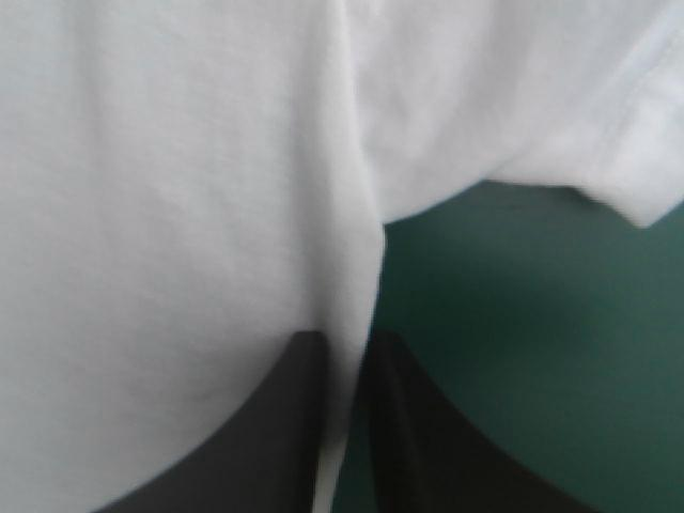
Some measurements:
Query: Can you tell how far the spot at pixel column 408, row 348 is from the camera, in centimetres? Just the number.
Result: 12.0
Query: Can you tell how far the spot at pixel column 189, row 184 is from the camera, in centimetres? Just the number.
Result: 10.6
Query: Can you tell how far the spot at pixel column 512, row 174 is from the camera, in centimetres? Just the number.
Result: 10.3
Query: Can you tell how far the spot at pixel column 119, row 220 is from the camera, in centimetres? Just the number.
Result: 11.0
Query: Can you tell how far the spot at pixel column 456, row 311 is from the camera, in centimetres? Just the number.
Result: 11.8
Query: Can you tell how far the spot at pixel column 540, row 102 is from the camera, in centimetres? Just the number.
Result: 9.5
